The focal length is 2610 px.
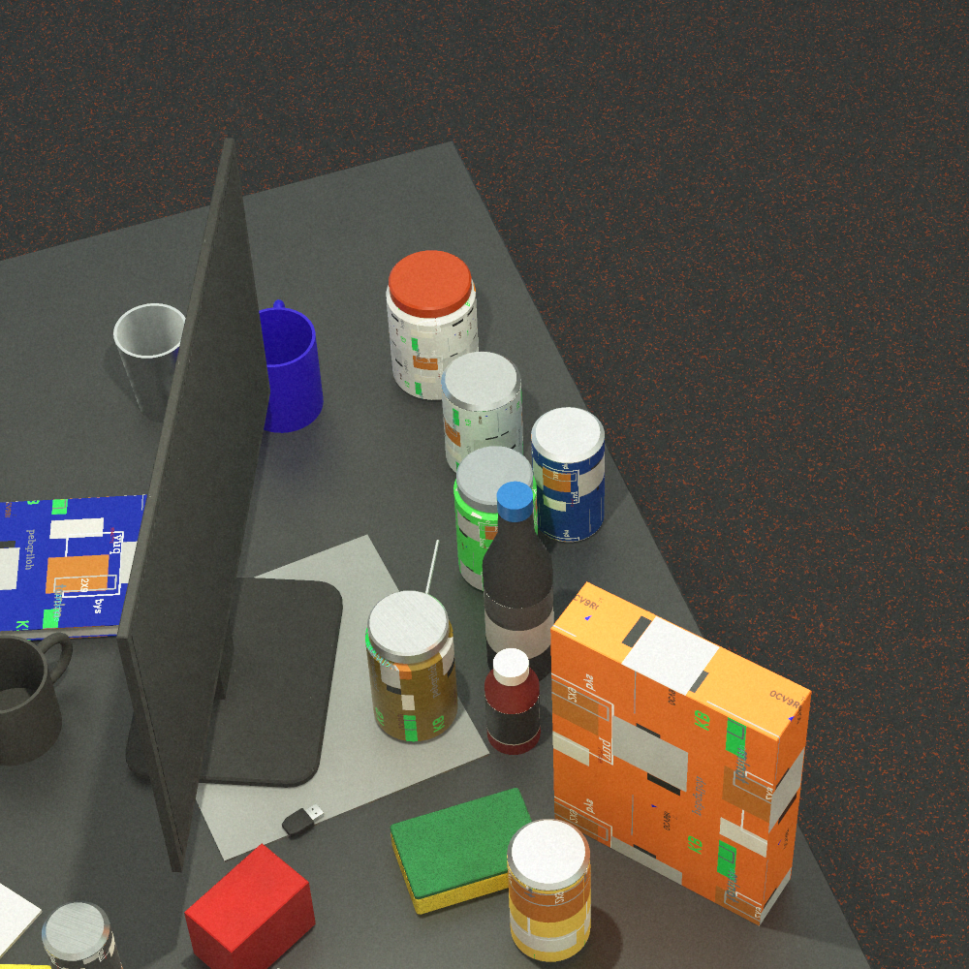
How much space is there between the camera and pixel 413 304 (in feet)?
7.978

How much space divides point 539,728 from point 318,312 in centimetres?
56.0

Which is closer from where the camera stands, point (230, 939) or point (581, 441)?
point (230, 939)

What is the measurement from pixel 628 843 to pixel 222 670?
1.273ft

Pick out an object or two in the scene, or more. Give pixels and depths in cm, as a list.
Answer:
- cup (150, 354): 251.9 cm
- can (481, 405): 237.7 cm

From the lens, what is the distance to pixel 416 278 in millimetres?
2453

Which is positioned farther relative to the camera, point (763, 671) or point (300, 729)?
point (300, 729)

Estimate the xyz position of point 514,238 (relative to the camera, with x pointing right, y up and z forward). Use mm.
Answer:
(45, 376, 3992)

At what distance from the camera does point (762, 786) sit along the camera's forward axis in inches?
78.55

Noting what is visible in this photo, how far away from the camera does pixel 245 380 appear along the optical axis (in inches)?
89.29

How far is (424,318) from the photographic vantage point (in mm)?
2441

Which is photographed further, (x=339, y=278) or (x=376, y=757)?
(x=339, y=278)

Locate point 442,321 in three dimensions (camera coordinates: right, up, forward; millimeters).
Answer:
(-40, 153, 2441)

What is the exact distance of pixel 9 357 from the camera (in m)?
2.584

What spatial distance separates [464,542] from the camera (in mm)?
2335

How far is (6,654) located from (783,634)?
146.9 centimetres

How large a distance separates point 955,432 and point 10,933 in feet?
6.350

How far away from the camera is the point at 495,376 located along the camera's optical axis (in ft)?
7.870
